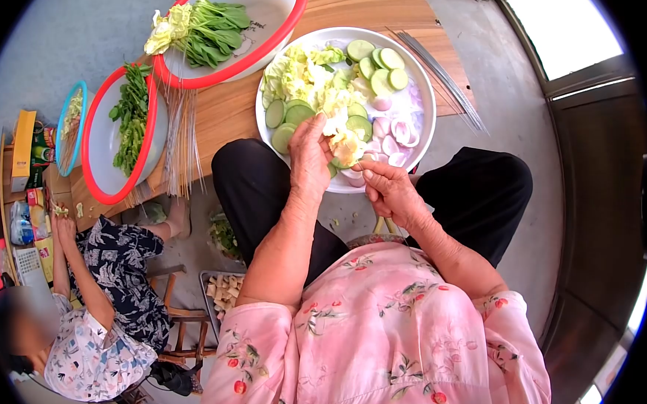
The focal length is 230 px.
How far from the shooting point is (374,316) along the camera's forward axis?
0.765 feet

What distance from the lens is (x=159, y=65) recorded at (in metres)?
0.327

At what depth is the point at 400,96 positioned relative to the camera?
41.1 centimetres

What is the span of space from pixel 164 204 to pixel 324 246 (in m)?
0.808

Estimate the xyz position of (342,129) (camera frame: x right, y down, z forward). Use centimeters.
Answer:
(3.1, -11.4, 34.6)

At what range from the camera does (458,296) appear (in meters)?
0.223

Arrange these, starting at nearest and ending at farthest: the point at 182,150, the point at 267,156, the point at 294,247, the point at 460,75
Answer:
1. the point at 294,247
2. the point at 267,156
3. the point at 460,75
4. the point at 182,150

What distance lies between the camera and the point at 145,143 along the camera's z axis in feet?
1.184

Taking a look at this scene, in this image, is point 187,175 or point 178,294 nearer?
point 187,175

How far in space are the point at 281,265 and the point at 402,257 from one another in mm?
189

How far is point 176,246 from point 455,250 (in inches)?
40.60

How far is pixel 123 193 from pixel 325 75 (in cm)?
51.9

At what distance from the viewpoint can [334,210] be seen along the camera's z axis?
0.772m

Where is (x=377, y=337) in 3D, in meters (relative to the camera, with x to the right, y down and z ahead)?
(0.061, 0.146, 0.210)

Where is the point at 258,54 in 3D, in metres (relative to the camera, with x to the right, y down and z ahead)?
(-0.108, -0.254, 0.317)

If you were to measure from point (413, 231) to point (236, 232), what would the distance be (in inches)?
10.80

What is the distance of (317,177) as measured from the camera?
0.325 meters

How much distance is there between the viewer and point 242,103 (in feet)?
1.463

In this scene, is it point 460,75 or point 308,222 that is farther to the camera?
point 460,75

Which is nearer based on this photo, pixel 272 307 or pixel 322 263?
pixel 272 307

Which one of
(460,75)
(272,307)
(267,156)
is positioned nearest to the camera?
(272,307)

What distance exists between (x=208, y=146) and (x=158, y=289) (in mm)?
907

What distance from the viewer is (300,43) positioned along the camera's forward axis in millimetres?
386
